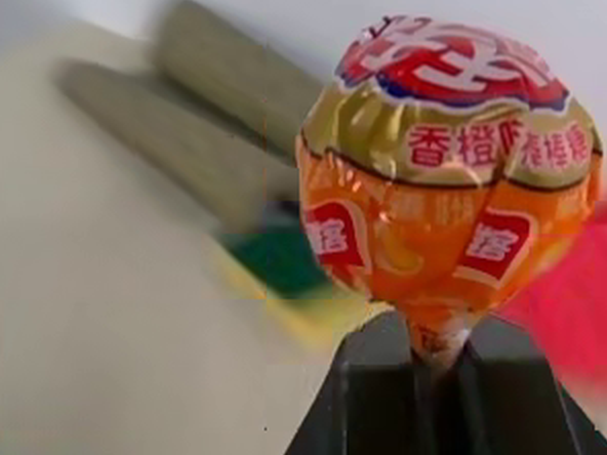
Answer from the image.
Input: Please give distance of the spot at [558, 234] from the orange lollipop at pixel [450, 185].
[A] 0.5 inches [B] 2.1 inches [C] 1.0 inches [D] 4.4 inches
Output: [A]
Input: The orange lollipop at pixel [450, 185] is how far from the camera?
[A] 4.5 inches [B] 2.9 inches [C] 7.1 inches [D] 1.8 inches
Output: [B]
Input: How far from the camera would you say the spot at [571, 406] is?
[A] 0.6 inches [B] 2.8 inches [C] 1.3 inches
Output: [B]
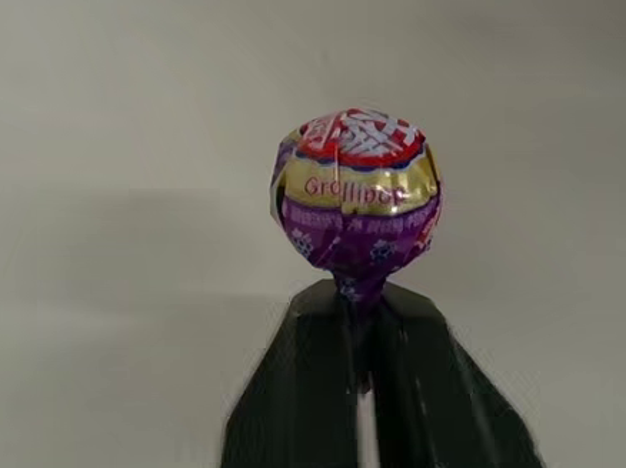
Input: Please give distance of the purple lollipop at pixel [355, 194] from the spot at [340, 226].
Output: 0.2 inches
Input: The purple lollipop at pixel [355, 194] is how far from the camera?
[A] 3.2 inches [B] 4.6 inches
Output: [A]
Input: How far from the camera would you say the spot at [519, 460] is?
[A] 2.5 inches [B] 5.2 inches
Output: [A]
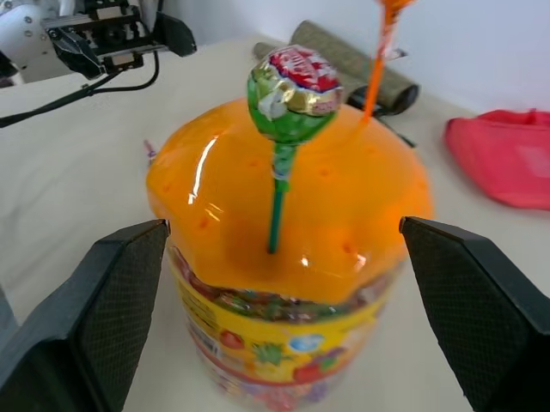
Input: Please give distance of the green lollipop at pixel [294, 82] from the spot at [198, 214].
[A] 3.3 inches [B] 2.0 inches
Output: [A]
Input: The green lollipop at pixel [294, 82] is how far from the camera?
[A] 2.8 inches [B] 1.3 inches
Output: [A]
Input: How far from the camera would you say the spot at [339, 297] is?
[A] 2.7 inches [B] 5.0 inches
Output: [B]
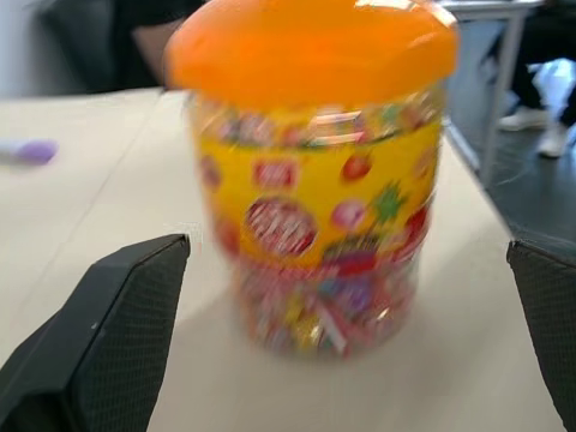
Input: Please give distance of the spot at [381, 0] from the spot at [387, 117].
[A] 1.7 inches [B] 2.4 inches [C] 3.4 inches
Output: [A]
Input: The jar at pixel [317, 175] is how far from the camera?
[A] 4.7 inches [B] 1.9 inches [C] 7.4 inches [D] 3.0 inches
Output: [C]
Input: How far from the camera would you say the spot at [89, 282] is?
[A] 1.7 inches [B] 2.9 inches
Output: [B]
